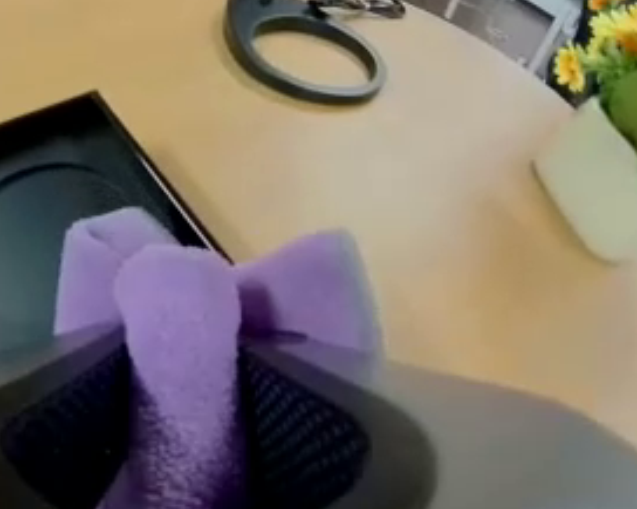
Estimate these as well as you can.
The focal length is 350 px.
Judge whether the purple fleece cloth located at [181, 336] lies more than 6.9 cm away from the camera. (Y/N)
Y
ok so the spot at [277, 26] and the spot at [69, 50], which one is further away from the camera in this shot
the spot at [277, 26]
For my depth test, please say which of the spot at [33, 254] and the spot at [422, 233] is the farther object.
the spot at [422, 233]
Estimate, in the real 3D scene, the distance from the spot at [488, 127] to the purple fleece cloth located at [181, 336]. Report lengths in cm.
33.8 cm
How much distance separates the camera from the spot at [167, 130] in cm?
20.0 cm
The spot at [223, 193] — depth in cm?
19.3 cm
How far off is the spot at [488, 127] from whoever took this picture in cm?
32.9 cm
